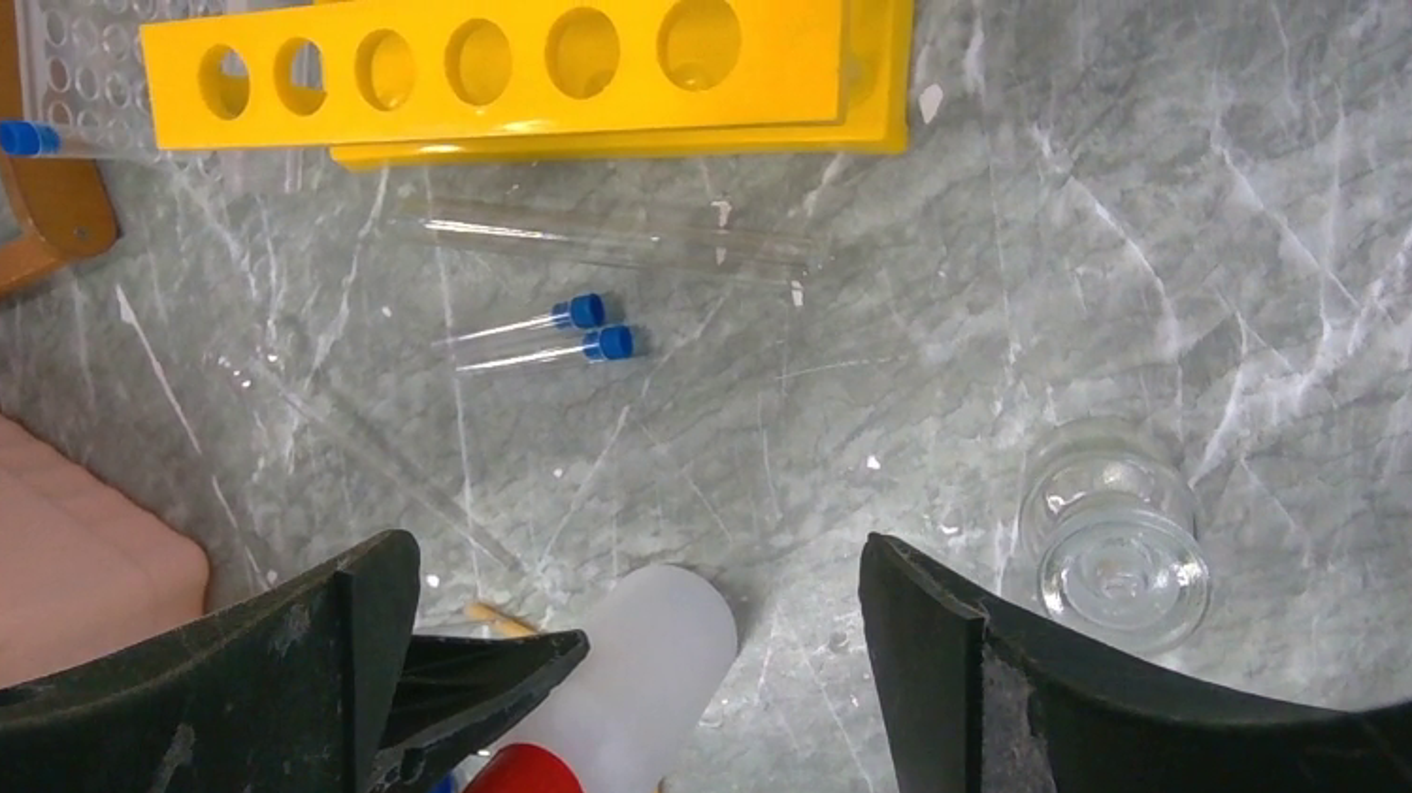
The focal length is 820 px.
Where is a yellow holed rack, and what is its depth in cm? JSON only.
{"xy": [788, 48], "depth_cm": 18.9}
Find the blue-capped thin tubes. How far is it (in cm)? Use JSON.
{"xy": [557, 319], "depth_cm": 32.5}
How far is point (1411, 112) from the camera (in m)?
0.218
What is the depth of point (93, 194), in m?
0.412
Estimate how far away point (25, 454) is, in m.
0.471
